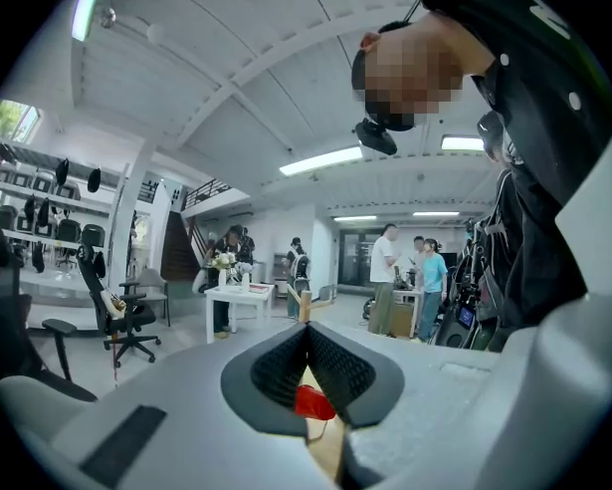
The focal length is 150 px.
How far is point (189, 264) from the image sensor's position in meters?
4.433

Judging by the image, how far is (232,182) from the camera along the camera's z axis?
291.2cm

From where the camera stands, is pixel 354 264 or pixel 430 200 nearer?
pixel 430 200

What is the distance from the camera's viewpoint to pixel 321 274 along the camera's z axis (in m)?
4.580

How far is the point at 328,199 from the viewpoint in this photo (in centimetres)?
402.9

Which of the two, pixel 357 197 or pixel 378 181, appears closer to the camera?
pixel 378 181

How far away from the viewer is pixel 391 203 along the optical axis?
3764 millimetres

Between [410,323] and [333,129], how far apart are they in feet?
10.232

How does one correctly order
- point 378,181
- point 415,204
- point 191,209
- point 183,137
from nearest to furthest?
point 183,137 < point 378,181 < point 415,204 < point 191,209

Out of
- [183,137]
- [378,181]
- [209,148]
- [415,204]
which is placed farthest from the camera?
[415,204]

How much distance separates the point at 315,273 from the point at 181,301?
10.678 feet

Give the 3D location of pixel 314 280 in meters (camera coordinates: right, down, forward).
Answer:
(0.251, 1.000, 4.171)

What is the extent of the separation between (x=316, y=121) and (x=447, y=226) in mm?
5580

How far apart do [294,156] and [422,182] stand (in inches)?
104.73

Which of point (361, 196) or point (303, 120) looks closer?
point (303, 120)

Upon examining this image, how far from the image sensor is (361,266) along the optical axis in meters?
5.496

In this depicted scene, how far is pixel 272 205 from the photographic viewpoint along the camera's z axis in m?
4.638

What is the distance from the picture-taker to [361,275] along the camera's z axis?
5.458 metres

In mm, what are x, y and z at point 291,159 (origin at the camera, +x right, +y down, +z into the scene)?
(-269, -1527, 2479)

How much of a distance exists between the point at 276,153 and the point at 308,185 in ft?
3.972

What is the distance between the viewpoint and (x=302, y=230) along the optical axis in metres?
4.194

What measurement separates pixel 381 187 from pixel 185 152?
3.969m

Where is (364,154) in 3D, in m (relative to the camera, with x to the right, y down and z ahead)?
(0.952, -1.469, 2.141)
